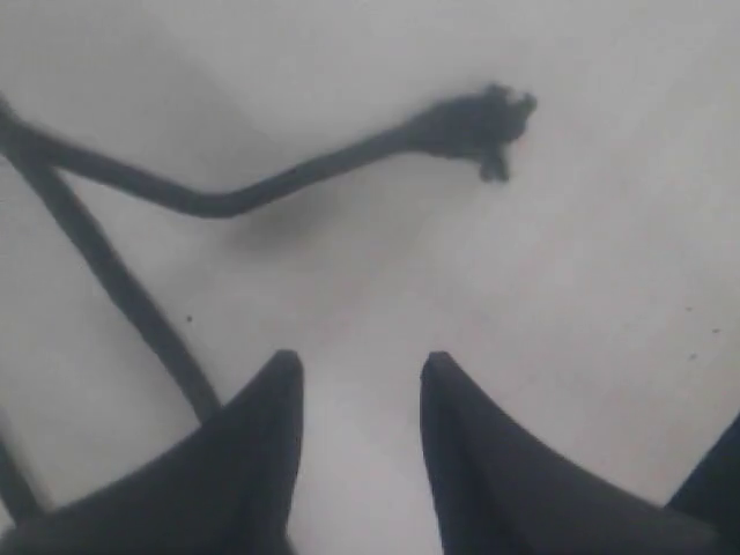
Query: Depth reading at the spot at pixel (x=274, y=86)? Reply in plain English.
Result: Maybe 155 mm.
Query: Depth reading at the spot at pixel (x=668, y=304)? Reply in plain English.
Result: Maybe 201 mm.
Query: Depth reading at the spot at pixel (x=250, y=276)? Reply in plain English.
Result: Maybe 160 mm.
